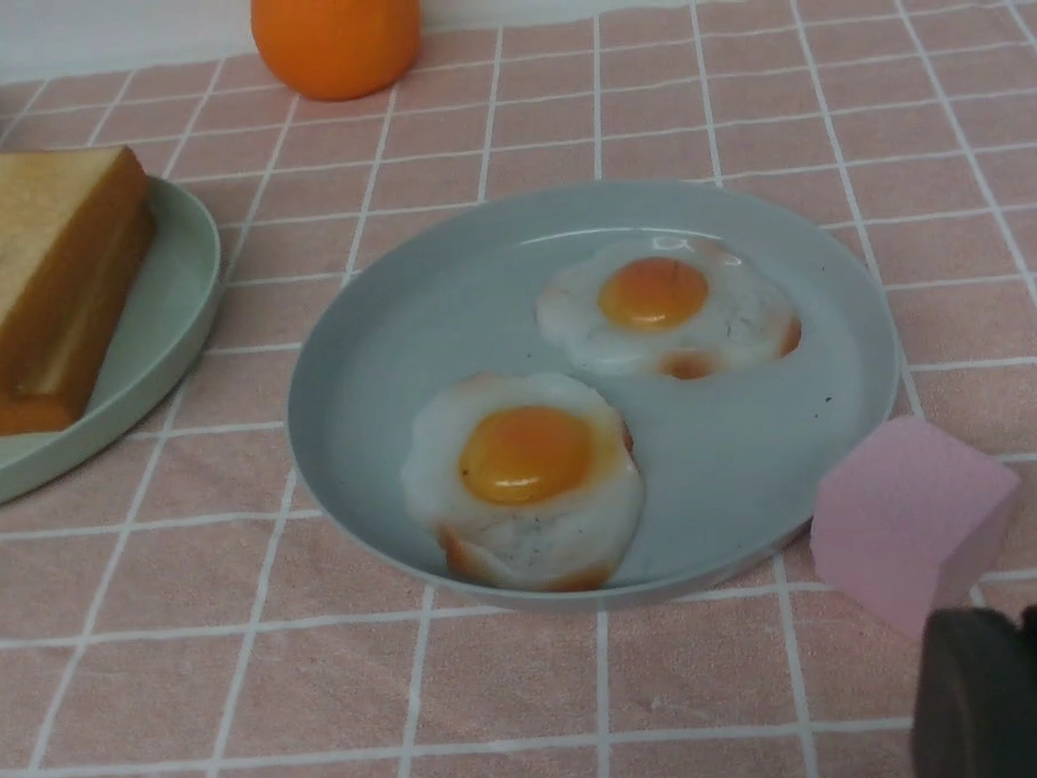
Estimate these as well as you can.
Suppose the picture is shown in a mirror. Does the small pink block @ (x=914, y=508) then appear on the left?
yes
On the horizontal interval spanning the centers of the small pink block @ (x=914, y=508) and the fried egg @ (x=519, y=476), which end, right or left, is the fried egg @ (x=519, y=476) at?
left
